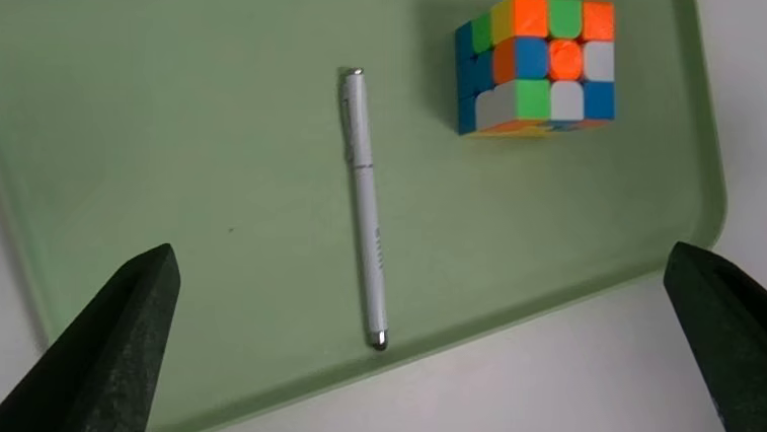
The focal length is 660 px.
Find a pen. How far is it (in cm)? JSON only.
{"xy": [365, 205], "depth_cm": 33.0}
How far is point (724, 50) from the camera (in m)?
0.402
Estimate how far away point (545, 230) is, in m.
0.368
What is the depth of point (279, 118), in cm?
31.4
